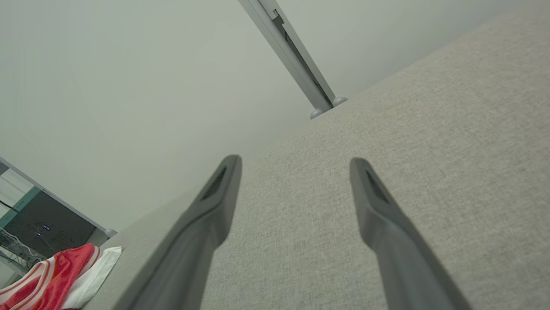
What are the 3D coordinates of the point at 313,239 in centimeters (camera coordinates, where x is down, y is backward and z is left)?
(7.3, -23.8, -3.3)

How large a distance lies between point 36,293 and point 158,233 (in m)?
0.202

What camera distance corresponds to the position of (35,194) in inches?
76.07

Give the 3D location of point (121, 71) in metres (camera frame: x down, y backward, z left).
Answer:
(-0.220, -0.746, 0.403)

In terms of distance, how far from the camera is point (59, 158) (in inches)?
37.59

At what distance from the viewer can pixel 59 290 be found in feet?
1.435

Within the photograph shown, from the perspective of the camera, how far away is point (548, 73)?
0.678 feet

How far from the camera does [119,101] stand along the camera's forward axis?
80.2cm

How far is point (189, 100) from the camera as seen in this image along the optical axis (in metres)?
0.775

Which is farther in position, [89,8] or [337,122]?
[89,8]

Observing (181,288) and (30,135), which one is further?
(30,135)

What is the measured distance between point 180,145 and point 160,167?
0.128 m

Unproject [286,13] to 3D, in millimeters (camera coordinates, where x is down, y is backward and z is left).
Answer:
(-320, -611, -27)

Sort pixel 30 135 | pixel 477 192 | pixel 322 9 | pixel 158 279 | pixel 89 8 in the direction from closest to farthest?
pixel 158 279
pixel 477 192
pixel 322 9
pixel 89 8
pixel 30 135

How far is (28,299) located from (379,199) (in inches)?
22.62

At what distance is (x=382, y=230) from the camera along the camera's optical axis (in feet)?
0.243

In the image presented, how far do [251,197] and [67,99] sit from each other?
0.760 metres

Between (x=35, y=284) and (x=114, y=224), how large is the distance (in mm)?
743

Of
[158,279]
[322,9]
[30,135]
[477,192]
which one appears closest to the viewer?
[158,279]

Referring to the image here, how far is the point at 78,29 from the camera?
0.693 meters

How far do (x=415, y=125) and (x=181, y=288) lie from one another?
26.1 cm

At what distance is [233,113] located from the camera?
782 mm

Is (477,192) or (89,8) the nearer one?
(477,192)
